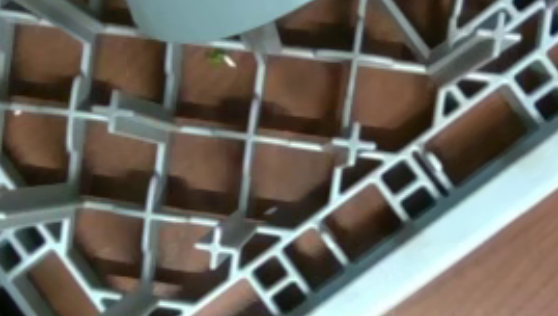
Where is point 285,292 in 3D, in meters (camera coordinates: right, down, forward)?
(0.002, 0.057, 0.285)

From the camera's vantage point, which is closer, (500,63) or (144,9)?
(144,9)

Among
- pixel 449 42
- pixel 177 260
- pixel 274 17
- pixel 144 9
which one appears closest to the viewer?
pixel 274 17

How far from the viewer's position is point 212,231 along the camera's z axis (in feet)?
0.91

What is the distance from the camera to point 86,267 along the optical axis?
29.1 centimetres

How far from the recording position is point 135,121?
265 mm

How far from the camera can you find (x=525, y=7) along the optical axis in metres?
0.28

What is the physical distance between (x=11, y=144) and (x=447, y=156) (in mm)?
191

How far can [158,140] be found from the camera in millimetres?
273

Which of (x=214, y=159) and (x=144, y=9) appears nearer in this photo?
(x=144, y=9)

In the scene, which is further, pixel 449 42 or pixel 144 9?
pixel 449 42

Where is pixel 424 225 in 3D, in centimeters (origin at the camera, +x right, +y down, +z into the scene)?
(5.8, 2.7, 27.0)

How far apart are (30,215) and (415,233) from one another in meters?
0.15

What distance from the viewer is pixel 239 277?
0.28 m

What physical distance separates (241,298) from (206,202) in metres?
0.04

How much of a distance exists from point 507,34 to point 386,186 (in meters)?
0.07

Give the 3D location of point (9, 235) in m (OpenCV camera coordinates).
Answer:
(-0.117, 0.034, 0.287)

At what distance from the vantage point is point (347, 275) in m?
0.28

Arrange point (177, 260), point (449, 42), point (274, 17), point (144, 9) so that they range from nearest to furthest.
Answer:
point (274, 17) → point (144, 9) → point (449, 42) → point (177, 260)

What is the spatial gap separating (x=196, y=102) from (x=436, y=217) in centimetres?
11.3

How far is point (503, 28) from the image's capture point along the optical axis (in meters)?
0.26

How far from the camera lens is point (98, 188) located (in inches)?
11.66

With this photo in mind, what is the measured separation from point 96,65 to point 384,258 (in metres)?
0.15
